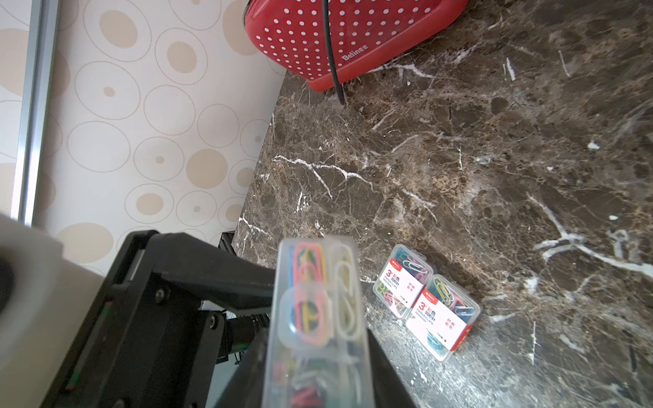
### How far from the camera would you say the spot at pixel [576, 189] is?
23.4 cm.

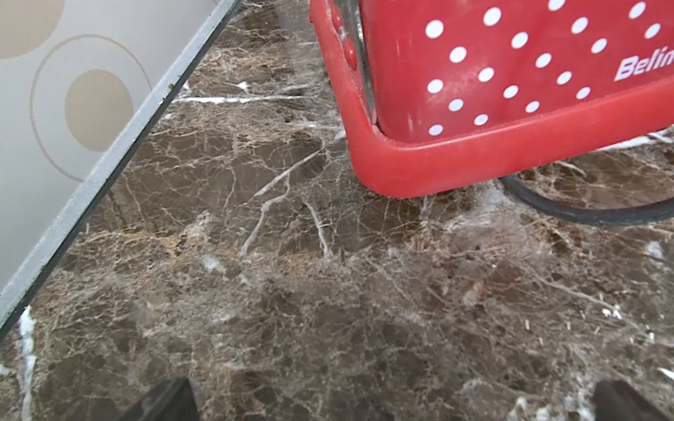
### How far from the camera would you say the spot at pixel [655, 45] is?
15.2 cm.

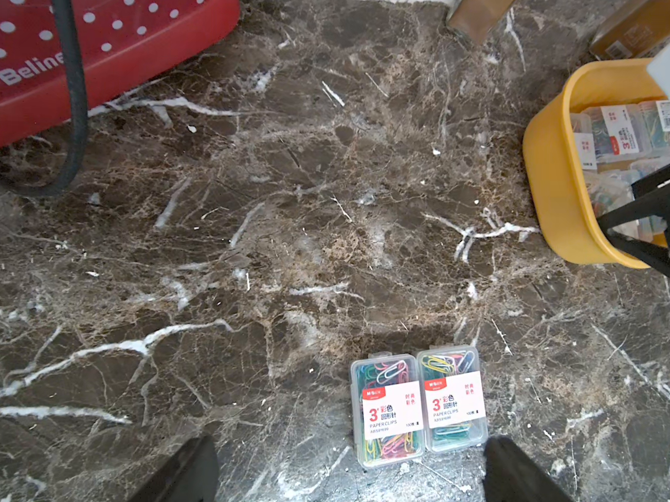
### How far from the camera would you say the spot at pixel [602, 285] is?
33.0 cm.

